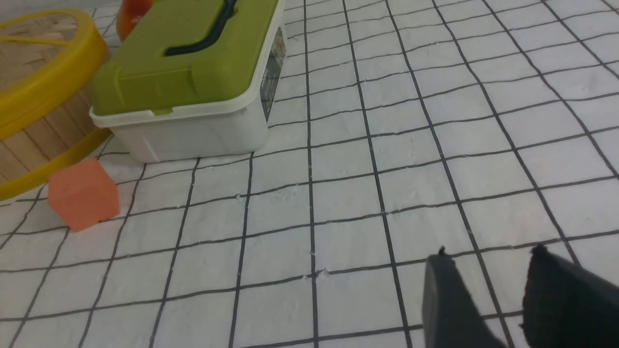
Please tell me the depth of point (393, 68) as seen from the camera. 41.4 cm from the camera.
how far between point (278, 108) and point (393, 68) It's about 11.5 cm.
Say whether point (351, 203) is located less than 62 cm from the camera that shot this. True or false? true
